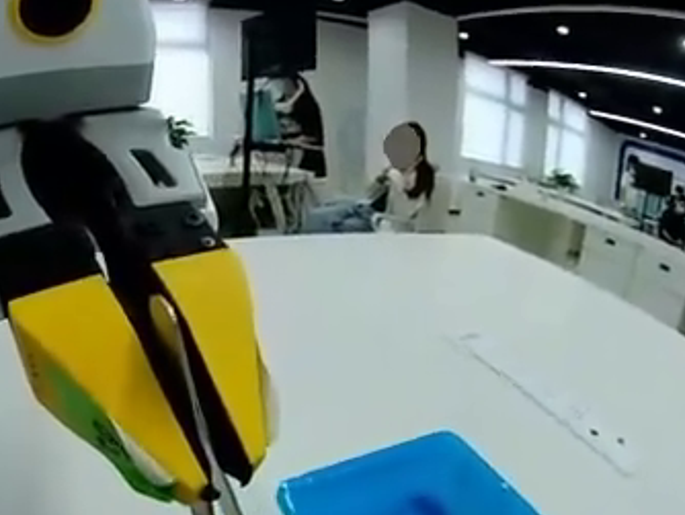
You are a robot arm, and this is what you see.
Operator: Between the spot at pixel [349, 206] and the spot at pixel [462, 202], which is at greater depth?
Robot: spot at pixel [462, 202]
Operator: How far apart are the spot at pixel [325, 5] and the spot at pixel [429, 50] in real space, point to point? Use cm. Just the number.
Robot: 122
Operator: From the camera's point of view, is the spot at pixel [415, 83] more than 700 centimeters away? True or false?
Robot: false
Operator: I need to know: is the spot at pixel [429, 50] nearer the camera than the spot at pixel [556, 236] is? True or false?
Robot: false
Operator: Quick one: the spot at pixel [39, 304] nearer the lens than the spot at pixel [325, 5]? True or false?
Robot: true
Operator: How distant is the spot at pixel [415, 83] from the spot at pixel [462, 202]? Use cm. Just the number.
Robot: 146
